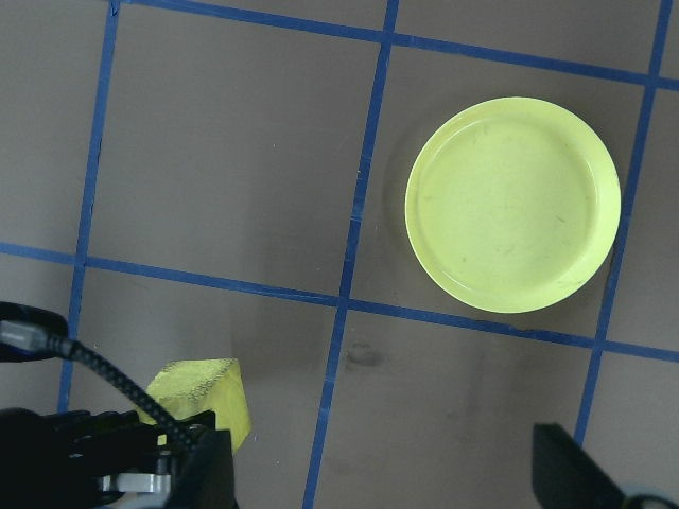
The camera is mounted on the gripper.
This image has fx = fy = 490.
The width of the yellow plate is 18.3 cm.
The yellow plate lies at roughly 43.1 cm from the camera.
